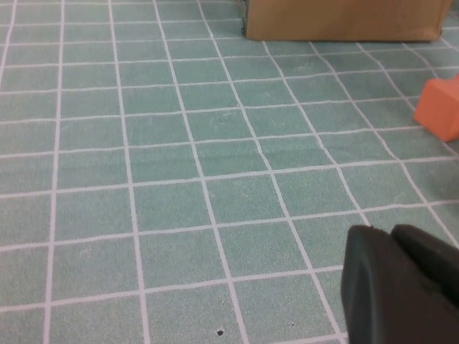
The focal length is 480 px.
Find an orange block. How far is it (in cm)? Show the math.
Location: (442, 106)
Opposite edges: (436, 78), (436, 136)
Span in pixels = 136 - 78 = 58 px
Actual span ≈ 4.4 cm
Depth = focal length * actual span / span in pixels = 480 * 4.4 / 58 = 36.4 cm
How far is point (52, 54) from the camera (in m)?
0.441
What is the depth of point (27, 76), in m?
0.413
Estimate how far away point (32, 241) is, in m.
0.282
